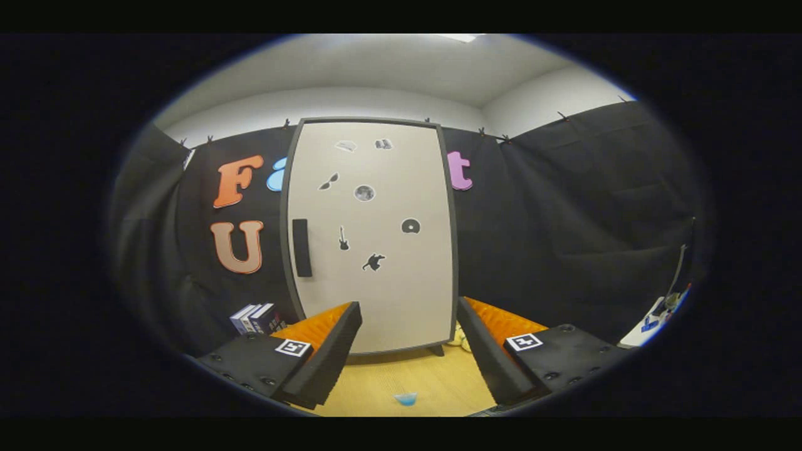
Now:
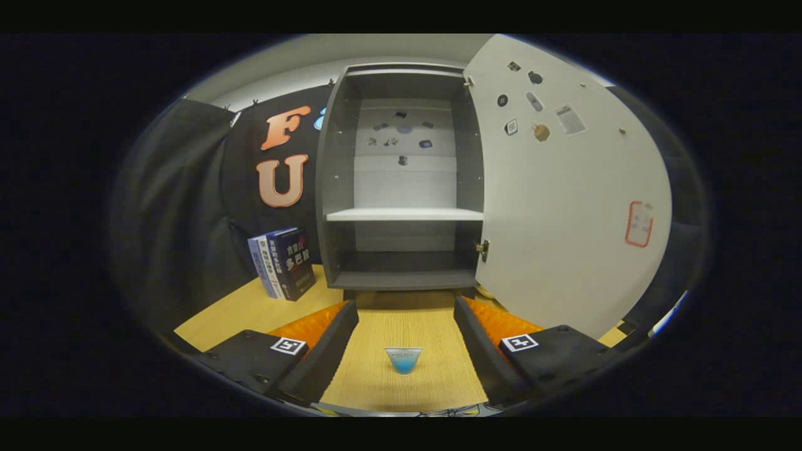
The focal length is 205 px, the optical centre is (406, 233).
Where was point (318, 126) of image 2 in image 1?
[273, 187]
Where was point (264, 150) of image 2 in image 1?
[217, 208]
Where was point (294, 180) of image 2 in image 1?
[252, 248]
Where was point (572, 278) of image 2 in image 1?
hidden
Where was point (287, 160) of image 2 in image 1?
[242, 225]
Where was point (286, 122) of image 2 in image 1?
[237, 175]
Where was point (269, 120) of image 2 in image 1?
[221, 169]
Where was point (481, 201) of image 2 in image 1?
hidden
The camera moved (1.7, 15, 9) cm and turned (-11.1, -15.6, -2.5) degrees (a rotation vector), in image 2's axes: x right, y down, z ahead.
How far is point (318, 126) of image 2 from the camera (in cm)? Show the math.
Same point in image 1: (273, 187)
Lens distortion: too large to triangulate
Depth by eye ≈ 74.7 cm
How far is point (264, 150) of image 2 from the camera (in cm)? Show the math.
Same point in image 1: (217, 208)
Lens distortion: too large to triangulate
Depth by eye ≈ 75.7 cm
